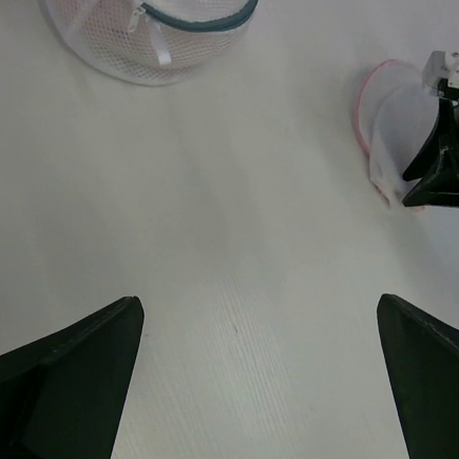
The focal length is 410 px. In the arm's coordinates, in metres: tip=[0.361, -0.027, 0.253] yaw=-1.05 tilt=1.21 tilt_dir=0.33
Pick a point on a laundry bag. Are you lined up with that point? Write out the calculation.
Laundry bag: at (150, 42)
Going straight down, the gripper lands at: (138, 348)
Gap right in the picture ≈ -0.024 m (as if seen from straight overhead; perspective puts the point's pixel right of the landing spot)
Gap up in the picture ≈ 0.247 m
Picture right, in the arm's axes = (cos(yaw), sin(yaw)) = (cos(-1.05), sin(-1.05)) = (0.498, -0.867)
Picture up, in the arm's axes = (-sin(yaw), cos(yaw)) = (0.867, 0.498)
Move = gap right * picture right + gap up * picture up = -0.024 * (0.498, -0.867) + 0.247 * (0.867, 0.498) = (0.202, 0.144) m
Target = tip + move = (0.361, -0.027) + (0.202, 0.144) = (0.563, 0.117) m
Distance to move = sqrt(0.202^2 + 0.144^2) = 0.248 m
Lined up (within 0.02 m)? 0.248 >= 0.02, so no
